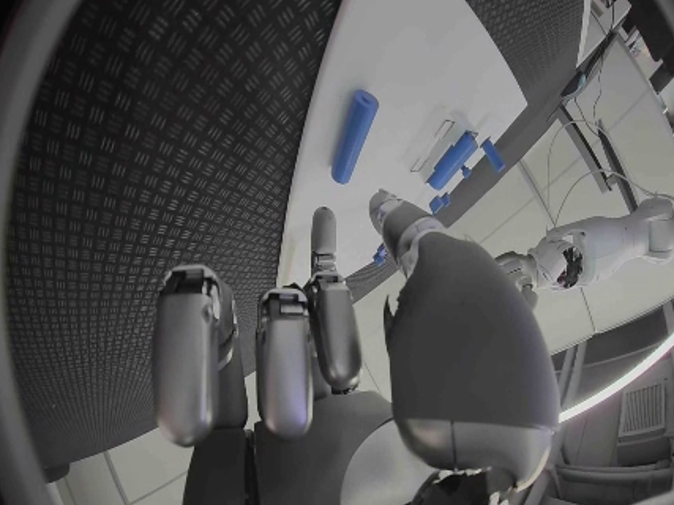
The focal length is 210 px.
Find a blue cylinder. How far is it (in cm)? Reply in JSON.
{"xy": [362, 109], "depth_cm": 9.5}
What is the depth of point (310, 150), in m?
0.114
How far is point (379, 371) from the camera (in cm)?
134.8
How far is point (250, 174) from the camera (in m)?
0.106
